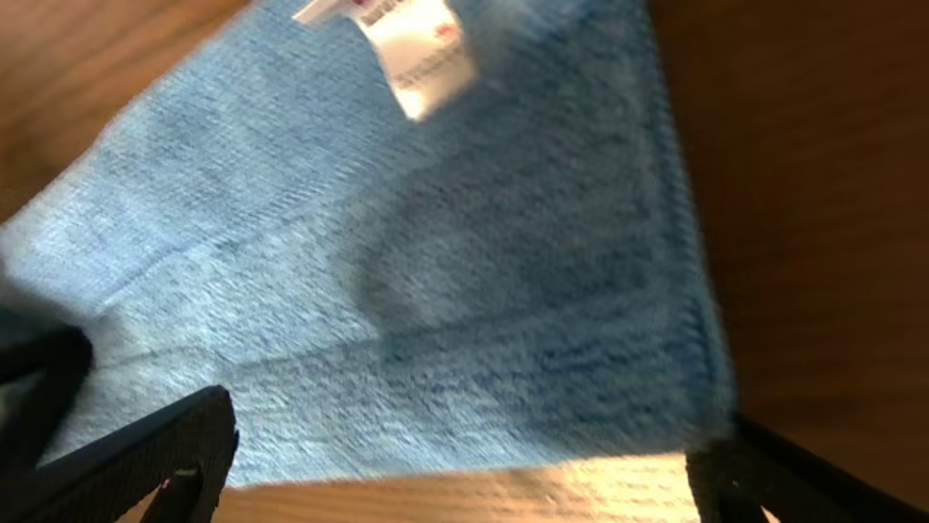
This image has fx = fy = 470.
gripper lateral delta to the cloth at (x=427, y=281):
left: 0.8 centimeters
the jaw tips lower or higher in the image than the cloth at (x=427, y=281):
lower
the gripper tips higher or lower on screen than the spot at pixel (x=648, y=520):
higher
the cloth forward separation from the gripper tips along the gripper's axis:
2.7 centimeters
